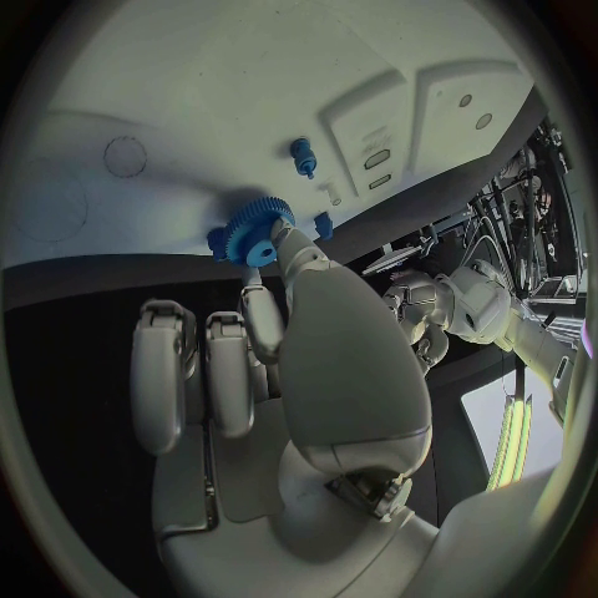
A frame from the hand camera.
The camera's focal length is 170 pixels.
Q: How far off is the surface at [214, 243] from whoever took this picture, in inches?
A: Depth: 5.4in.
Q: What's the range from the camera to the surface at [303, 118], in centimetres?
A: Its depth is about 7.3cm.
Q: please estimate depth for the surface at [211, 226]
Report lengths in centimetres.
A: About 13.0cm.
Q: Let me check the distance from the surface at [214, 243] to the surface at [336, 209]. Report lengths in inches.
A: Approximately 5.7in.
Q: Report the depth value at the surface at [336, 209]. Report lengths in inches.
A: 7.6in or so.
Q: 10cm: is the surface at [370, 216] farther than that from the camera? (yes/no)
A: Yes
